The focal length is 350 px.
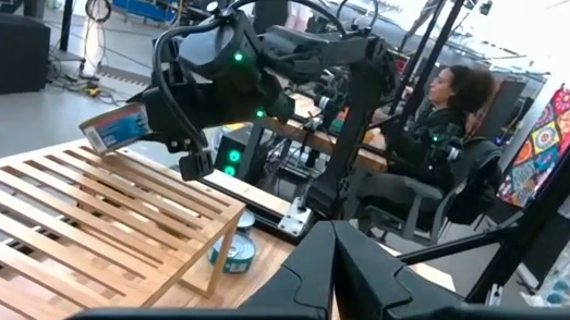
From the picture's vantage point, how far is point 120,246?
14.08 inches

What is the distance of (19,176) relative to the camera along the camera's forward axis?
1.338ft

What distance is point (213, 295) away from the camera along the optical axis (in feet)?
1.84

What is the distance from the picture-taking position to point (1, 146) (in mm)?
2319

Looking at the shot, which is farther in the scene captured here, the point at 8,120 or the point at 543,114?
the point at 543,114

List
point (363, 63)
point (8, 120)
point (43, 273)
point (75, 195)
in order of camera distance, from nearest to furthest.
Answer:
point (43, 273) < point (75, 195) < point (363, 63) < point (8, 120)

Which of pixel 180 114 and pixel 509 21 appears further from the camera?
pixel 509 21

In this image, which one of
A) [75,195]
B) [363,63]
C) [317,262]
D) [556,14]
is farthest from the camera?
[556,14]

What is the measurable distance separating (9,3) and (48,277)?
4.08 metres

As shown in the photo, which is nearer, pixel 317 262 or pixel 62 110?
pixel 317 262

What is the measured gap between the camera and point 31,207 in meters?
0.36

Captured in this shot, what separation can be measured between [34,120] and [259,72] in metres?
3.07

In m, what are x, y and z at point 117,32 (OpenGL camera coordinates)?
(-2.380, 1.818, -5.212)

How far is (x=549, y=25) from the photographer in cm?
446.4

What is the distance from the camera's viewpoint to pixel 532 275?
10.217 ft

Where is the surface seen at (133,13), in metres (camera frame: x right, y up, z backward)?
(-2.111, 2.046, -5.124)

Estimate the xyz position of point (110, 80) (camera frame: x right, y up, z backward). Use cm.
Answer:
(-205.9, 94.5, -432.1)

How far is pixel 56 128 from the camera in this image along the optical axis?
2.80 metres

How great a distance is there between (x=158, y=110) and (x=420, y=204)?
1.72m

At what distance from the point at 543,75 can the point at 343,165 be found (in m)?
5.27

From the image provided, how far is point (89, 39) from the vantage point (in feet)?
14.49

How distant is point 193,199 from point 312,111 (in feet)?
5.80

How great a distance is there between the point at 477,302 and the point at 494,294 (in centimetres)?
4.0
